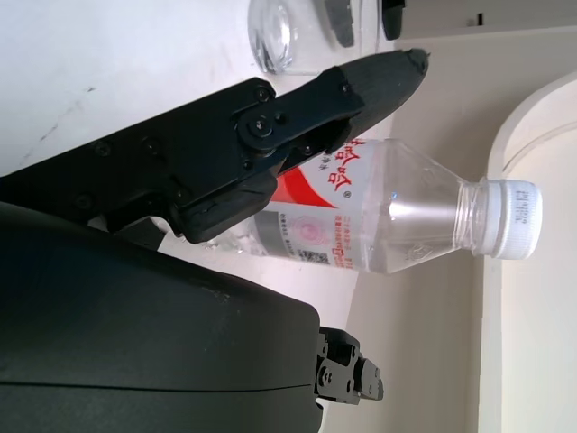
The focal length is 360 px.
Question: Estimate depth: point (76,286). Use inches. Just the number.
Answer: 2.0

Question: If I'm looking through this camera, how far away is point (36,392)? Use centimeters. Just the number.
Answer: 4.6

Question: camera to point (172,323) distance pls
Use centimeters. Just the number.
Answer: 6.2

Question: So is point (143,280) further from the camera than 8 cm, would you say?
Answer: no

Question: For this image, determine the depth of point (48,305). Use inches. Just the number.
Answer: 1.9

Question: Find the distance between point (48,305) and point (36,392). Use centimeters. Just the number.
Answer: 1.1

